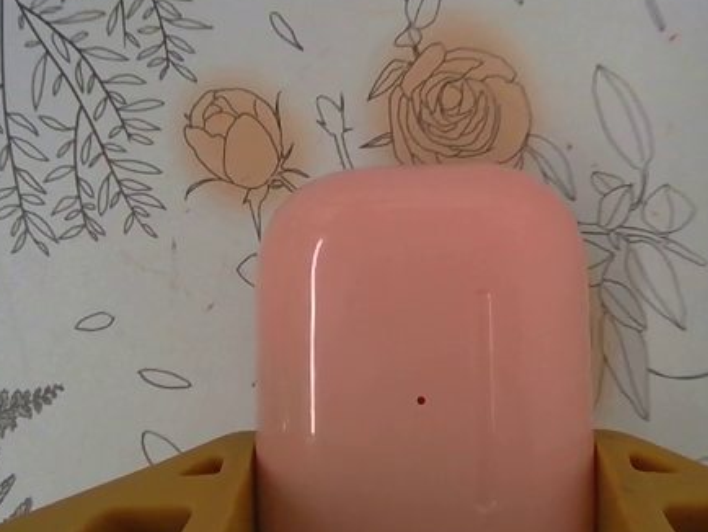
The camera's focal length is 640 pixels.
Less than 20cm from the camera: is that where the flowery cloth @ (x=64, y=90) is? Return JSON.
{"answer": true}
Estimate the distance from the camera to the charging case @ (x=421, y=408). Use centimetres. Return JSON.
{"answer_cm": 7.8}
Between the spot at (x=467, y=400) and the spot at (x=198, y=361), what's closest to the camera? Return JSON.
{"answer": "spot at (x=467, y=400)"}
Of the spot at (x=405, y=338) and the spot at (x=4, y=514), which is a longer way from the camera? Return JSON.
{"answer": "spot at (x=4, y=514)"}
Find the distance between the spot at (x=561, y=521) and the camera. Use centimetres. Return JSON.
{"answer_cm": 7.8}
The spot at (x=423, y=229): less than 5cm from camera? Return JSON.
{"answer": false}
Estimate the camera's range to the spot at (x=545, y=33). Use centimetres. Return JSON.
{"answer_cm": 11.5}
